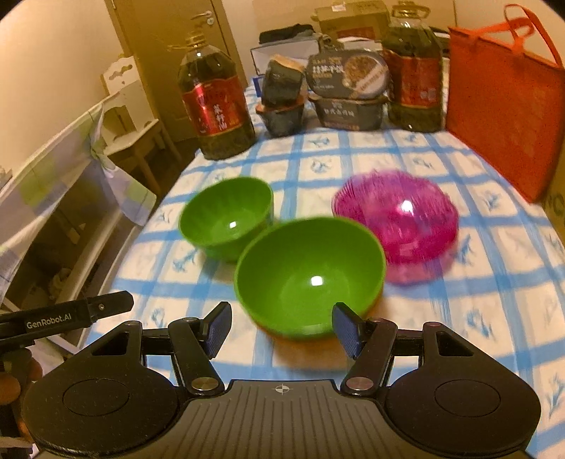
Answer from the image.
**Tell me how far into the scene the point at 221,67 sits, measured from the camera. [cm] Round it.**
50 cm

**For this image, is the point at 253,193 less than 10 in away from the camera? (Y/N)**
N

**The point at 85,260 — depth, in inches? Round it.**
30 in

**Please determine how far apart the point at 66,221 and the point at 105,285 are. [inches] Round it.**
28 in

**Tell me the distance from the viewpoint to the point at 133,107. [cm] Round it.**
129 cm

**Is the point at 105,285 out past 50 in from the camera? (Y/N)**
N

